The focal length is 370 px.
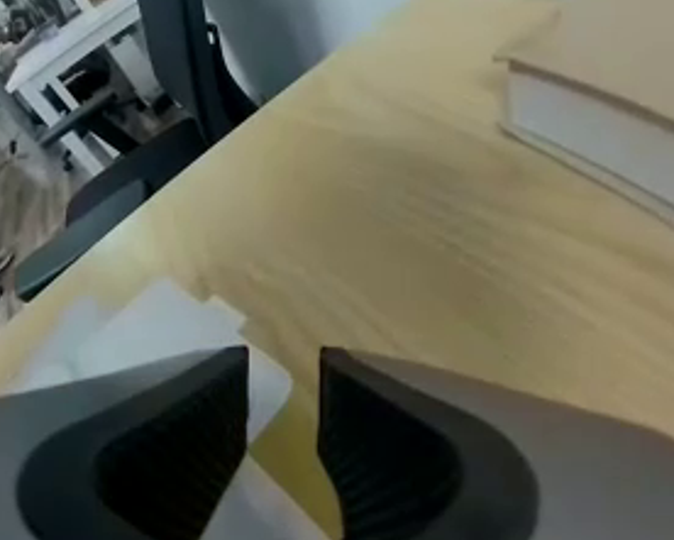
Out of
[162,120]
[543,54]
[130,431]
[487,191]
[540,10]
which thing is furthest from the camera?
[162,120]

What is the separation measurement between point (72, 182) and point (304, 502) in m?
2.601

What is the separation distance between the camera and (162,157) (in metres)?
0.830

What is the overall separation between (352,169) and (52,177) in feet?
9.453

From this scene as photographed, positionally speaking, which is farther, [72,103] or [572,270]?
[72,103]

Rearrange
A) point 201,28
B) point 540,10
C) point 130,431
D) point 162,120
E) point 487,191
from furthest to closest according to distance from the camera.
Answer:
point 162,120
point 201,28
point 540,10
point 487,191
point 130,431

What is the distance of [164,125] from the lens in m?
2.069

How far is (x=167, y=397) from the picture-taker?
80mm

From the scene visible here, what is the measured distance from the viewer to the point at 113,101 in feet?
2.639

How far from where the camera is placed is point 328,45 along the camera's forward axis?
519mm

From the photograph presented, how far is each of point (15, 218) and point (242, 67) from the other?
2.314m

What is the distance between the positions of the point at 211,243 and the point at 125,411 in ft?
0.516

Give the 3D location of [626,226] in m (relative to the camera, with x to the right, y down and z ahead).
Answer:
(0.123, -0.012, 0.139)

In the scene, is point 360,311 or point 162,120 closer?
point 360,311

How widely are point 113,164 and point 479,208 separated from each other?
1.043 meters

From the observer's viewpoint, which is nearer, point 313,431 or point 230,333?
point 313,431

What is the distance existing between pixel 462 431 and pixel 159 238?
0.720 feet

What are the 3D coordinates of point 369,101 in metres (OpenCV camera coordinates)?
(0.025, -0.115, 0.237)

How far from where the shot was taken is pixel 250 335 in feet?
0.574

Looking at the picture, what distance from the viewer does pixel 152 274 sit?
0.217m

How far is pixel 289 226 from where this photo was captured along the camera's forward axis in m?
0.203

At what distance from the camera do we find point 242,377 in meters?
0.109

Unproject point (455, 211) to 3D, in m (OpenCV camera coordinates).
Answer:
(0.057, -0.026, 0.173)
